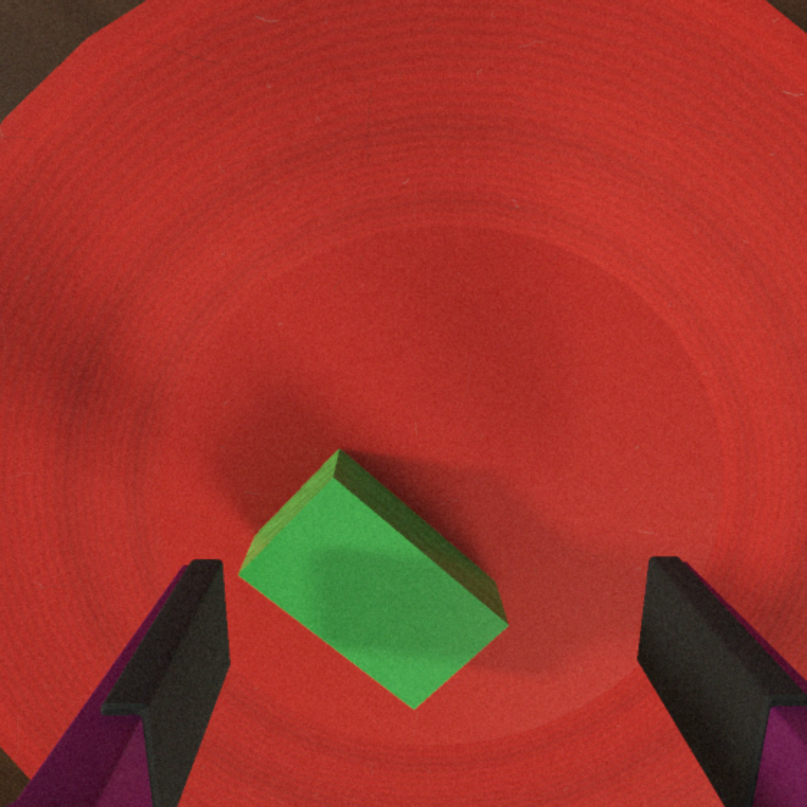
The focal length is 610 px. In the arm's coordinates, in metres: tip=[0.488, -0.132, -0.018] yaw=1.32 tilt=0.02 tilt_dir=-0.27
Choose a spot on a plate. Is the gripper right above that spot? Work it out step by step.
Plate: pixel (427, 324)
Going straight down, the gripper lands at: (432, 580)
Offset right in the image ≈ -0.002 m
Offset up in the image ≈ 0.055 m
Image right, in the arm's axes = (cos(yaw), sin(yaw)) = (cos(1.32), sin(1.32)) = (0.248, 0.969)
Image up, in the arm's axes = (-sin(yaw), cos(yaw)) = (-0.969, 0.248)
Move = offset right × image right + offset up × image up = -0.002 × (0.248, 0.969) + 0.055 × (-0.969, 0.248) = (-0.054, 0.012) m
Goal = tip + move = (0.488, -0.132) + (-0.054, 0.012) = (0.434, -0.120) m
Length of the move = √((-0.054)² + 0.012²) = 0.055 m
Lined up (within 0.02 m)? 0.055 ≥ 0.02, so no
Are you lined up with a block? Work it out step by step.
Block: pixel (375, 581)
Going straight down, the gripper lands at: (432, 580)
Offset right in the image ≈ -0.012 m
Offset up in the image ≈ 0.000 m
Image right, in the arm's axes = (cos(yaw), sin(yaw)) = (cos(1.32), sin(1.32)) = (0.248, 0.969)
Image up, in the arm's axes = (-sin(yaw), cos(yaw)) = (-0.969, 0.248)
Move = offset right × image right + offset up × image up = -0.012 × (0.248, 0.969) + 0.000 × (-0.969, 0.248) = (-0.003, -0.012) m
Goal = tip + move = (0.488, -0.132) + (-0.003, -0.012) = (0.485, -0.144) m
Length of the move = √((-0.003)² + (-0.012)²) = 0.012 m
Lined up (within 0.02 m)? 0.012 < 0.02, so yes
